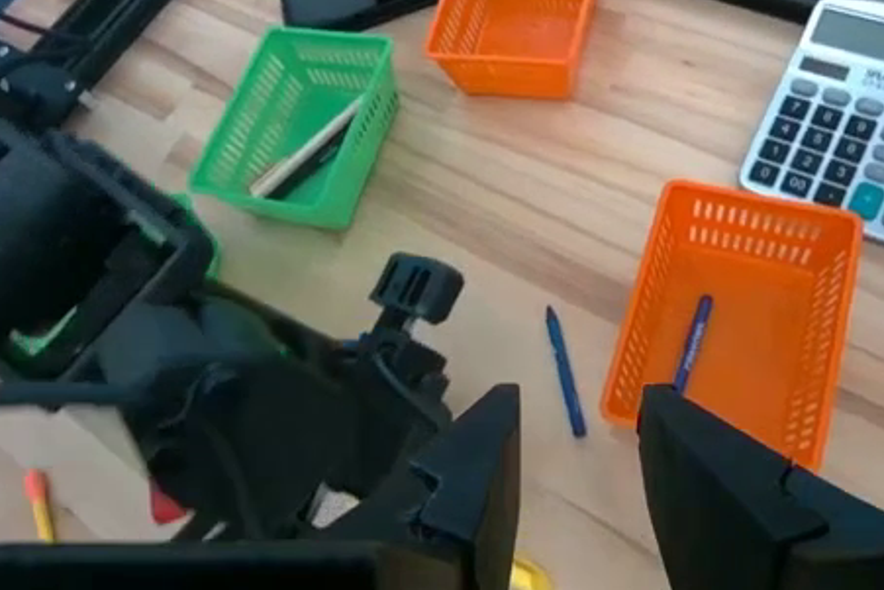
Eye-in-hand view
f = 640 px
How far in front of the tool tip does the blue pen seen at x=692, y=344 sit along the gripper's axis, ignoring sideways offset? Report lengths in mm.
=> 265
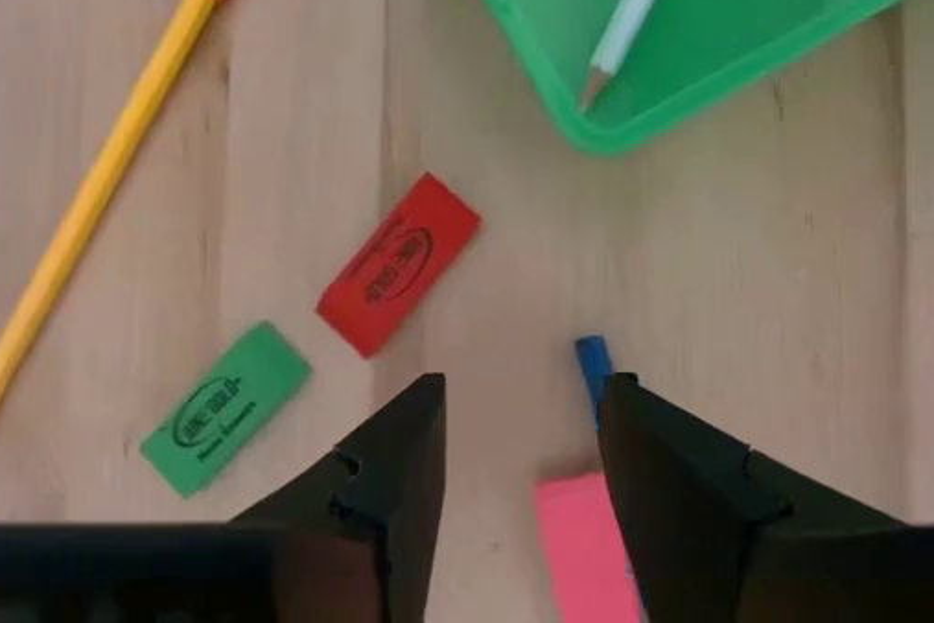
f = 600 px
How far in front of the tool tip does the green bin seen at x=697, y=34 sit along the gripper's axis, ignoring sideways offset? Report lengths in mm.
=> 76
